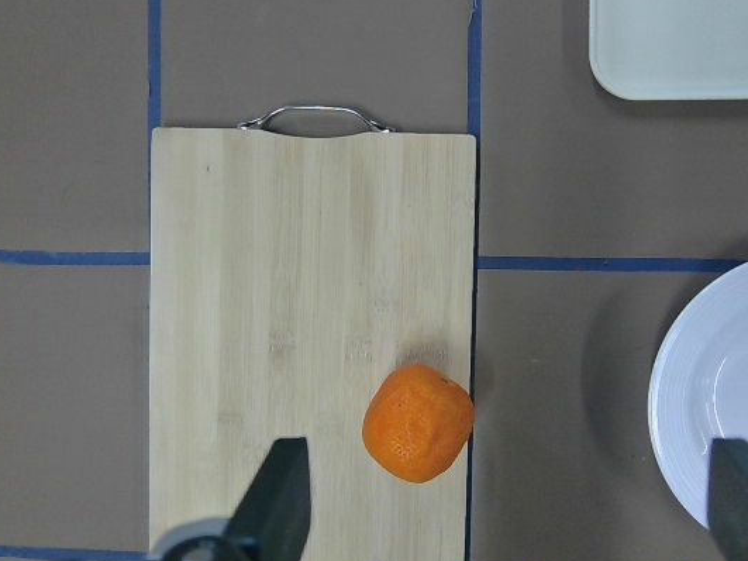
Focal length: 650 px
What does the orange @ (420, 424) measure across?
A) 140mm
B) 287mm
C) 68mm
C
What's the z-distance of the orange @ (420, 424) from the camera?
A) 425mm
B) 788mm
C) 229mm
D) 124mm
A
